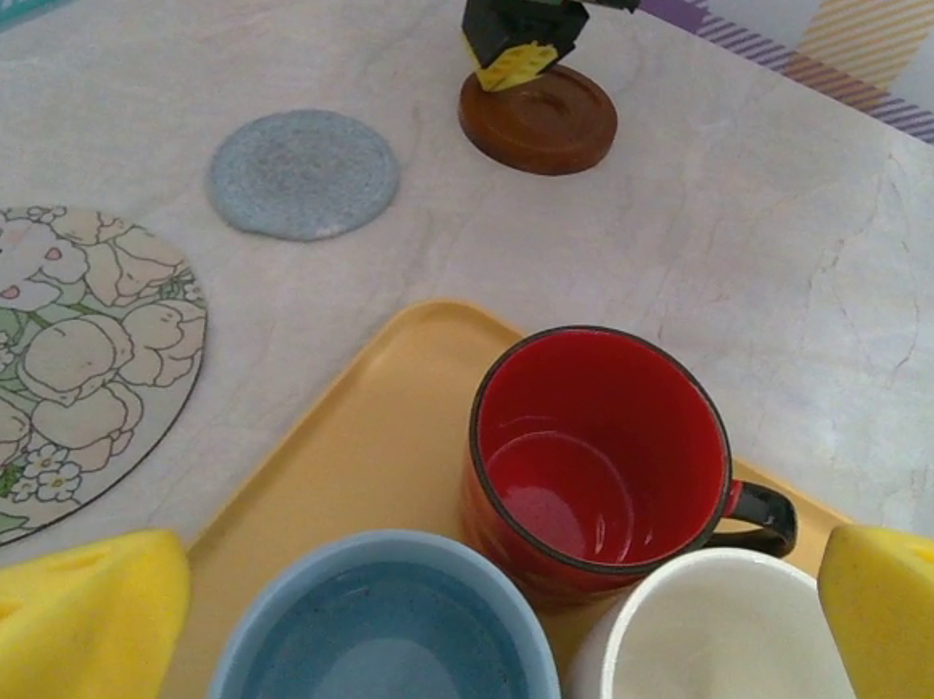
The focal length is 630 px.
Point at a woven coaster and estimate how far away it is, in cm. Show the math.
Pixel: (309, 174)
Opposite edges: (209, 175), (397, 175)
Apparent size = 397 − 209 = 188 px
Actual size ≈ 10.7 cm
Depth = focal length × actual size ÷ apparent size = 630 × 10.7 ÷ 188 = 35.9 cm
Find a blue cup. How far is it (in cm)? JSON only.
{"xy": [391, 619], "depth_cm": 23.8}
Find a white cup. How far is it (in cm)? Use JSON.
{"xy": [724, 629], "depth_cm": 20.9}
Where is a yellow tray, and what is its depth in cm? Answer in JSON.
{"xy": [373, 460], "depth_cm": 28.0}
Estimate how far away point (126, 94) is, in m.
0.392
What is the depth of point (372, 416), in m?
0.291
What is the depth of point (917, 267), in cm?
40.9
